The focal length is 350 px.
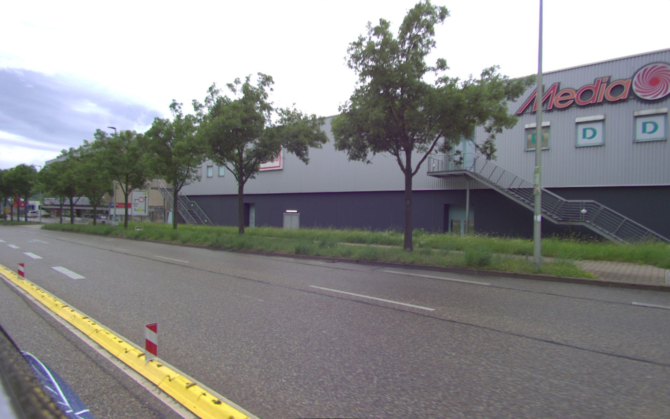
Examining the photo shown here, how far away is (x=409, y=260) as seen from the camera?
1144 cm

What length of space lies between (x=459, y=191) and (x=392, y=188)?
5.28 m

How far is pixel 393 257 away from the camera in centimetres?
1193

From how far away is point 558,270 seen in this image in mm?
9265

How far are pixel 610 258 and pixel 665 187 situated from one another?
10763mm

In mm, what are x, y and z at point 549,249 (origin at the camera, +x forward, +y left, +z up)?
(13236, -8357, -1511)

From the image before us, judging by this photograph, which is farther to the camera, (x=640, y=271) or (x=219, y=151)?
(x=219, y=151)

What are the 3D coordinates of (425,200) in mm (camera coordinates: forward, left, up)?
(26610, -7298, 609)

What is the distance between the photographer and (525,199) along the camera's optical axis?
21.6 meters

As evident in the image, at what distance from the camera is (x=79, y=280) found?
834cm

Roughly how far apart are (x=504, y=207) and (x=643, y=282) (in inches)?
616

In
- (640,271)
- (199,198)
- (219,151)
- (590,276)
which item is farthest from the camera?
(199,198)

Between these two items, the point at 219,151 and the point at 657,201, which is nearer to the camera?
the point at 219,151

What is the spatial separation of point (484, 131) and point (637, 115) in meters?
12.5

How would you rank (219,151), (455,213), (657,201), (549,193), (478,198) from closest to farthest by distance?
1. (219,151)
2. (657,201)
3. (549,193)
4. (478,198)
5. (455,213)

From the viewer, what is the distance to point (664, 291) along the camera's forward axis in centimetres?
784

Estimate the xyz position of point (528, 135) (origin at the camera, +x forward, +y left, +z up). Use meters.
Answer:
(22.17, -12.63, 4.49)

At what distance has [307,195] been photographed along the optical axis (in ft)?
113

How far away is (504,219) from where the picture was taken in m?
23.1

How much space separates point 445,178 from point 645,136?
10.8 m

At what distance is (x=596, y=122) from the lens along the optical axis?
65.5 ft

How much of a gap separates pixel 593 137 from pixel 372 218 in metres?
15.7

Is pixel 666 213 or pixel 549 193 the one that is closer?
pixel 666 213
